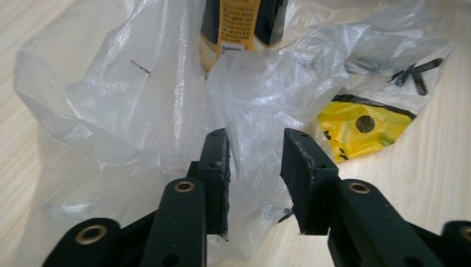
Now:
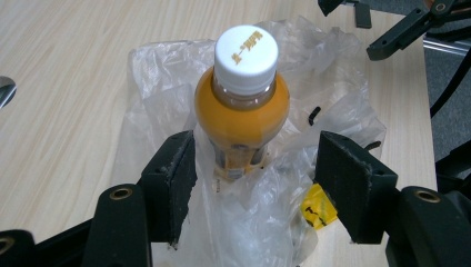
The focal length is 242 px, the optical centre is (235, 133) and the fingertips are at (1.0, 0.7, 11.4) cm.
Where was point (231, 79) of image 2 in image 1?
out of view
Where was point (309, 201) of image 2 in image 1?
[328, 123]
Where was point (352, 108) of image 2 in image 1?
[410, 12]
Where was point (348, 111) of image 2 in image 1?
[403, 16]
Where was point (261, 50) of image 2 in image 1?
out of view
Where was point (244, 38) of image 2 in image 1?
out of view
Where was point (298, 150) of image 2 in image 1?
[335, 28]
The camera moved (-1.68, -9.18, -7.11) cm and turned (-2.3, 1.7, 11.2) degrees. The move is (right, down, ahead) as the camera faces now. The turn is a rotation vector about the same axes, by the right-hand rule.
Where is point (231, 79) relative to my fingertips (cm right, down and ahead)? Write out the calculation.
In image 1: out of view, so can't triangulate
Estimated depth ~ 11.1 cm
Right of the camera = (x - centre x) * depth / focal length = (231 - 235) * 11.1 / 242 = -0.2 cm
Down from the camera = (y - centre y) * depth / focal length = (79 - 133) * 11.1 / 242 = -2.5 cm
Offset = (right, down, depth) - fingertips = (-0.2, -2.5, 11.1) - (1.0, 0.7, 11.4) = (-1.2, -3.2, -0.3) cm
Would closing now pinch that exact spot? no
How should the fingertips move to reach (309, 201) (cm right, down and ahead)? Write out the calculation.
In image 1: (328, 123)
Lens distortion: small
Without the rotation = (328, 123) rotated by (2.3, -1.7, -11.2) degrees = (316, 96)
Parallax in y = 96 - 201 = -105 px
Pixels from centre = 96 - 133 = -37 px
Depth = (focal length * move down - pixels from centre * move ahead) / parallax = (242 * (-9.18) - (-37) * (-7.11)) / (-105) = (-2221.56 - 263.07) / (-105) = -2484.63 / (-105) = 23.7 cm
Right of the camera = (x - centre x) * depth / focal length = (309 - 235) * 23.7 / 242 = 7.2 cm
Down from the camera = (y - centre y) * depth / focal length = (201 - 133) * 23.7 / 242 = 6.7 cm
Offset = (right, down, depth) - fingertips = (7.2, 6.7, 23.7) - (1.0, 0.7, 11.4) = (6.2, 6.0, 12.3) cm
Would closing now pinch that exact spot? no
